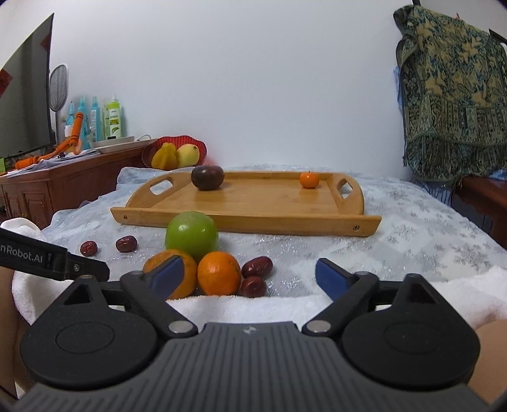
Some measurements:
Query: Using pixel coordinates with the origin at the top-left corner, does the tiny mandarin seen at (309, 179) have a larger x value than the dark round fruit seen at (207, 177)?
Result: Yes
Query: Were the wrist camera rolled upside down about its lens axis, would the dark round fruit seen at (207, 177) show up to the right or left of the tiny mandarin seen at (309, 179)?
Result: Right
